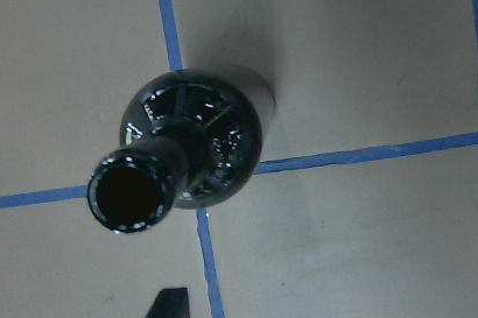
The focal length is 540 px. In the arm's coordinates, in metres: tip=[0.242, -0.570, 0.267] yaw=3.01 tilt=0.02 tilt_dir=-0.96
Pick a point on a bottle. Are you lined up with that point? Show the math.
Bottle: pixel (192, 124)
Spot straight below the gripper: (328, 146)
Offset right in the image: about -0.066 m
Offset up in the image: about 0.042 m
Image right, in the arm's axes = (cos(yaw), sin(yaw)) = (cos(3.01), sin(3.01)) = (-0.991, 0.131)
Image up, in the arm's axes = (-sin(yaw), cos(yaw)) = (-0.131, -0.991)
Move = offset right * image right + offset up * image up = -0.066 * (-0.991, 0.131) + 0.042 * (-0.131, -0.991) = (0.060, -0.050) m
Target = tip + move = (0.242, -0.570) + (0.060, -0.050) = (0.302, -0.620) m
Length of the move = sqrt(0.060^2 + (-0.050)^2) = 0.078 m
Lined up (within 0.02 m)? 0.078 >= 0.02, so no
